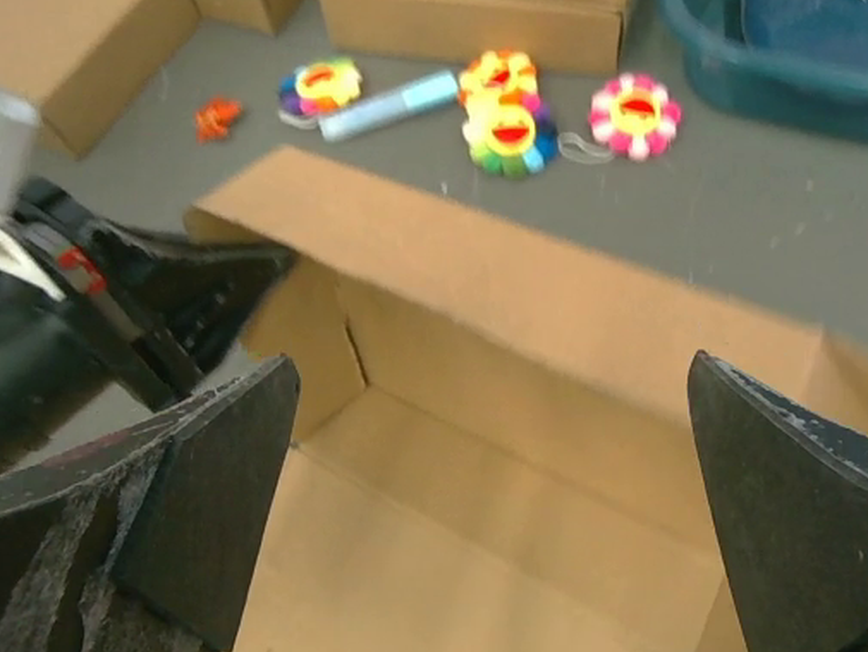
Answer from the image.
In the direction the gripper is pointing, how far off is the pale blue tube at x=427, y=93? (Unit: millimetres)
About 395 millimetres, forward only.
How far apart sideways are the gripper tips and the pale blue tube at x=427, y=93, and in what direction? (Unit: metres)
About 0.062 metres left, I think.
